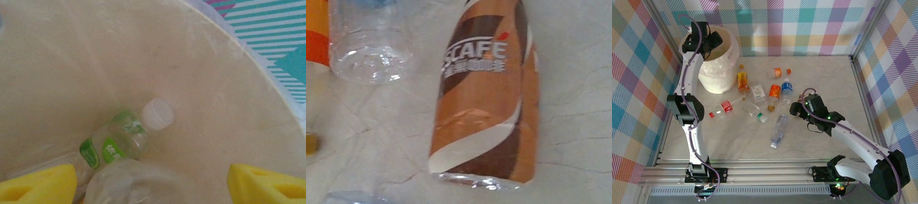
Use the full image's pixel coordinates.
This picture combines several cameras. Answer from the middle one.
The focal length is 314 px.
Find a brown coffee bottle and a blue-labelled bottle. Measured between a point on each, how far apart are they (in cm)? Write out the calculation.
Brown coffee bottle: pixel (488, 79), depth: about 15.9 cm
Blue-labelled bottle: pixel (366, 7), depth: about 22.6 cm
Offset across the image: about 9.5 cm
Depth offset = 22.6 - 15.9 = 6.7 cm
Distance = sqrt(offset across the image^2 + depth offset^2) = sqrt(9.5^2 + 6.7^2) = 11.6 cm
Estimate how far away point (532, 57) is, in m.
0.175
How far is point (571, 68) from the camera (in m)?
0.200
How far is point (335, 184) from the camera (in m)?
0.257
